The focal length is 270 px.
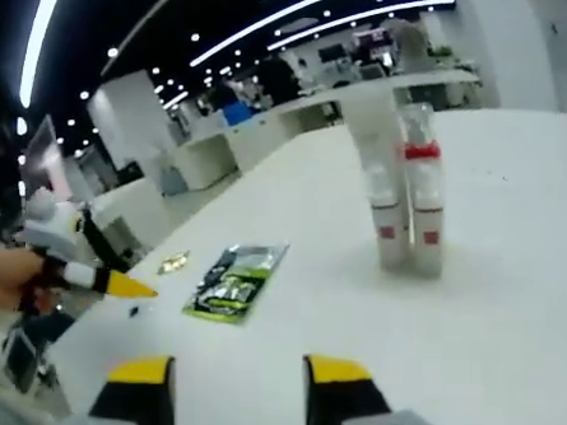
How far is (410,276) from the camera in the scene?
0.886 ft

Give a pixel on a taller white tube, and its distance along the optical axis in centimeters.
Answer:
[377, 177], 24.4 centimeters

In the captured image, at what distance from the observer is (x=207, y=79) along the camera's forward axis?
5.381 meters

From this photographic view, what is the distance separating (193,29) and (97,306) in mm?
5158

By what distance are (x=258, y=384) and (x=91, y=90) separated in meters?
5.535

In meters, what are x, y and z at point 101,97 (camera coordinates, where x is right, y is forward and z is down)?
(-3.145, 3.686, -2.217)

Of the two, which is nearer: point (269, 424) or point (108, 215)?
point (269, 424)

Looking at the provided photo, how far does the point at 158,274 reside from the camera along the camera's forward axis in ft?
1.521

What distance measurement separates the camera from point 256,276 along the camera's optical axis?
0.356 metres

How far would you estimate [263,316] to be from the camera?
0.295m

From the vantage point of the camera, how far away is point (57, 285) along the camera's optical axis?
0.212 metres

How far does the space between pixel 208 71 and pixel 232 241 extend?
607.2cm

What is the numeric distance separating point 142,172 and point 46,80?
2475 millimetres

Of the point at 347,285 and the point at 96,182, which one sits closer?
the point at 347,285

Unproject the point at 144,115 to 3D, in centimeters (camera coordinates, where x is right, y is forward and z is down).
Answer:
(-247.0, 423.8, -188.2)

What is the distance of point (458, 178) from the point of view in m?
0.409

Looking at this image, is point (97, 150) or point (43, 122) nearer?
point (43, 122)

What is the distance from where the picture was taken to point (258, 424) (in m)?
0.173
